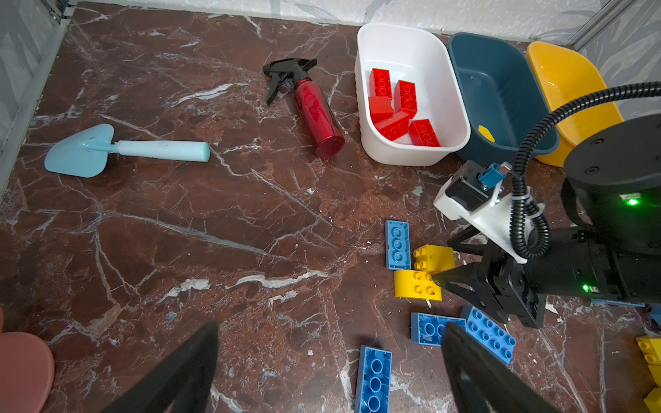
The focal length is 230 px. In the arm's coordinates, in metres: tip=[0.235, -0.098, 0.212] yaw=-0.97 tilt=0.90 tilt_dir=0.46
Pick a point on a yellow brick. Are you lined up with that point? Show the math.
Yellow brick: pixel (414, 284)
Where the gripper would land if it went straight down: (298, 324)
Error right in the picture ~ 0.145 m
Error up in the picture ~ 0.042 m
Picture right, in the arm's axes = (cos(yaw), sin(yaw)) = (cos(-0.97), sin(-0.97)) = (0.565, -0.825)
Picture up, in the arm's axes = (-sin(yaw), cos(yaw)) = (0.825, 0.565)
Move = error right * picture right + error up * picture up = 0.145 * (0.565, -0.825) + 0.042 * (0.825, 0.565) = (0.117, -0.096) m
Goal = tip + move = (0.235, -0.098) + (0.117, -0.096) = (0.352, -0.194) m
Length of the move = sqrt(0.117**2 + (-0.096)**2) = 0.151 m
Lined up (within 0.02 m)? 0.151 >= 0.02, so no
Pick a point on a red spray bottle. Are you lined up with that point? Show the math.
Red spray bottle: pixel (315, 112)
Where the gripper would land if it went straight down: (298, 324)
Error right in the picture ~ 0.010 m
Error up in the picture ~ 0.262 m
Picture right, in the arm's axes = (cos(yaw), sin(yaw)) = (cos(-0.97), sin(-0.97)) = (0.565, -0.825)
Picture up, in the arm's axes = (-sin(yaw), cos(yaw)) = (0.825, 0.565)
Move = error right * picture right + error up * picture up = 0.010 * (0.565, -0.825) + 0.262 * (0.825, 0.565) = (0.222, 0.140) m
Goal = tip + move = (0.235, -0.098) + (0.222, 0.140) = (0.457, 0.042) m
Length of the move = sqrt(0.222**2 + 0.140**2) = 0.262 m
Lined up (within 0.02 m)? 0.262 >= 0.02, so no
